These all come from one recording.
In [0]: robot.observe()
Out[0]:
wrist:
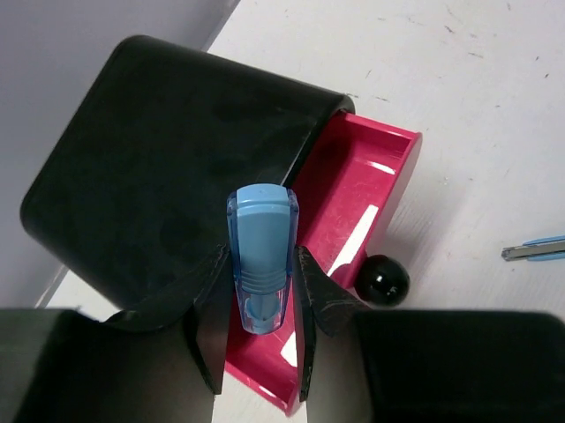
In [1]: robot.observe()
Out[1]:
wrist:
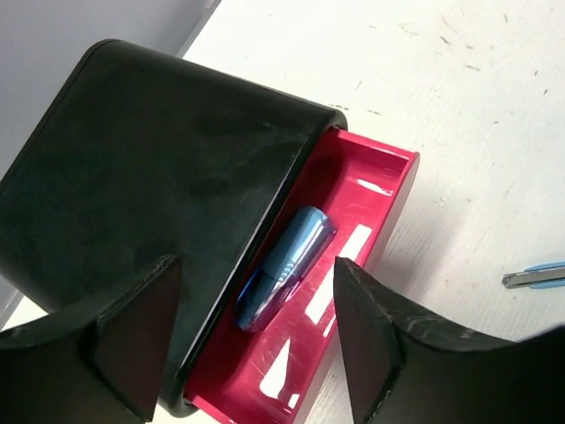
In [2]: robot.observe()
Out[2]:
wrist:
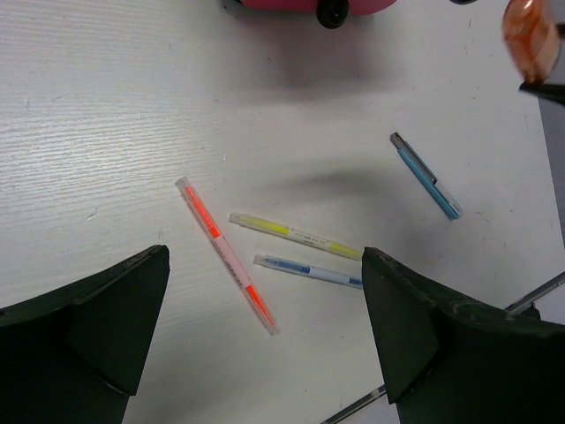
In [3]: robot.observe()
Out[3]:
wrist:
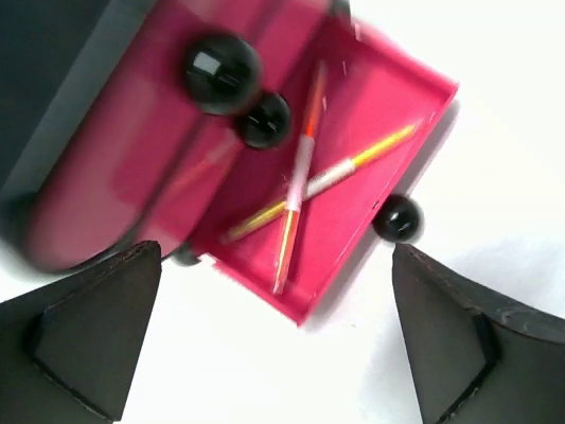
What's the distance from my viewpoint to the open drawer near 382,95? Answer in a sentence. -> I'd estimate 0.277 metres.
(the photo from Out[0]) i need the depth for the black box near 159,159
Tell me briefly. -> About 0.223 metres.
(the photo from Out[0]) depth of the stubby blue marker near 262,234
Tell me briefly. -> Roughly 0.128 metres.
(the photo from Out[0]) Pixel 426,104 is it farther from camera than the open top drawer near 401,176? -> Yes
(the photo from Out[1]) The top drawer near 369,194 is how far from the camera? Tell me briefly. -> About 0.236 metres from the camera.
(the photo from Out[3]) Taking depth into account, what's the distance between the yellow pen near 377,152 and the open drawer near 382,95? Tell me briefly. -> Approximately 0.041 metres.
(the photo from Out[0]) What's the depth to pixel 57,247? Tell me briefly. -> Roughly 0.240 metres from the viewpoint.
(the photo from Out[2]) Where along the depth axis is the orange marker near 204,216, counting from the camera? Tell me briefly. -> Roughly 0.274 metres from the viewpoint.
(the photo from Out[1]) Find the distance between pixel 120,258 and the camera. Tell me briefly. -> Somewhere near 0.209 metres.
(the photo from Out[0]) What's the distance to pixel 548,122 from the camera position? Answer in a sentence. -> The camera is 0.324 metres from pixel 548,122.
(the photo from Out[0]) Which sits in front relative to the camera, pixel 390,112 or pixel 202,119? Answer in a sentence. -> I'd say pixel 202,119.
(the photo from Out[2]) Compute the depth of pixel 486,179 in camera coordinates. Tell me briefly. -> Estimated at 0.483 metres.
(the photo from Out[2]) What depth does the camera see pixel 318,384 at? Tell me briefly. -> Approximately 0.321 metres.
